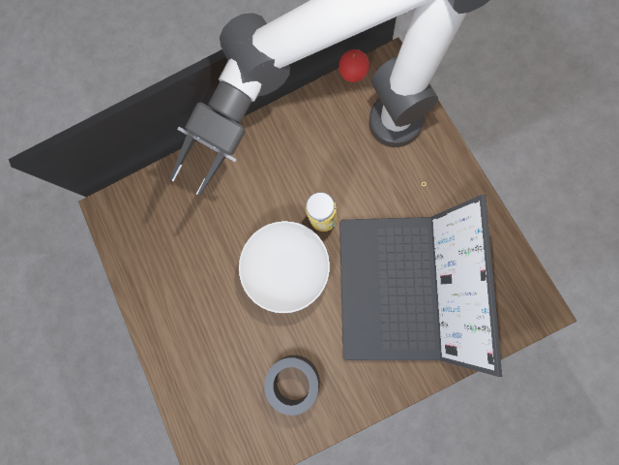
The bowl at (283, 266) is how far from the camera in metres? Format: JSON
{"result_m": 0.909}

Estimate how far the bowl at (283, 266) lies from point (281, 359) in the physical scene. (in metres) Format: JSON
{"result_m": 0.204}

The jar at (321, 211) is how far from the camera in metres? Format: JSON
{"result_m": 0.794}

What's the depth to the laptop at (421, 289) in metres? Format: JSON
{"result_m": 0.863}

What is the depth value of point (281, 359) in metres? Format: JSON
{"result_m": 0.831}

